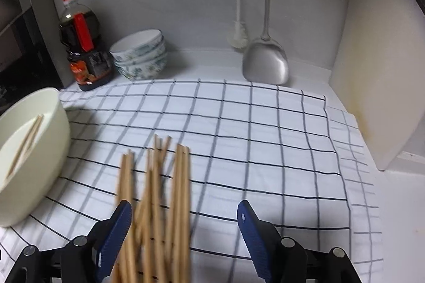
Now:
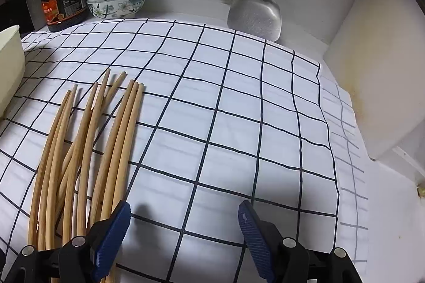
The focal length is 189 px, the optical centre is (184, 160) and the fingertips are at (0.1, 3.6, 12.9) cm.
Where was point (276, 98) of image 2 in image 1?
[293, 141]
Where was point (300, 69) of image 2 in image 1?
[309, 107]
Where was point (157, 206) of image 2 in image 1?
[215, 241]
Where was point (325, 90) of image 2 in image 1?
[333, 120]
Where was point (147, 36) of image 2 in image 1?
[178, 98]
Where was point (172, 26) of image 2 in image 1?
[198, 86]
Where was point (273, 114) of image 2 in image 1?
[292, 156]
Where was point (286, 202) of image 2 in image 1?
[308, 225]
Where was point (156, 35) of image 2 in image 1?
[187, 97]
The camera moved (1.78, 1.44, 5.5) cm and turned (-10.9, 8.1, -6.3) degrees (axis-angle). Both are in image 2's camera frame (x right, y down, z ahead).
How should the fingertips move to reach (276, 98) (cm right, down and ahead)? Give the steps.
Same point in image 1: (293, 141)
Lens distortion: too large to triangulate
Estimated depth ≈ 19.5 cm
Right of the camera ≈ 10.9 cm
Down from the camera ≈ -7.3 cm
From the fingertips = (right, down, depth) − fingertips = (10.9, -7.3, 19.5) − (0.1, 3.6, 12.9) = (10.8, -10.9, 6.6) cm
Between the fingers? no
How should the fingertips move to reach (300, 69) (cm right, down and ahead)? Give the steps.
Same point in image 1: (309, 107)
Lens distortion: too large to triangulate
Estimated depth ≈ 21.6 cm
Right of the camera ≈ 17.1 cm
Down from the camera ≈ -13.5 cm
From the fingertips = (right, down, depth) − fingertips = (17.1, -13.5, 21.6) − (0.1, 3.6, 12.9) = (17.0, -17.1, 8.7) cm
Between the fingers? no
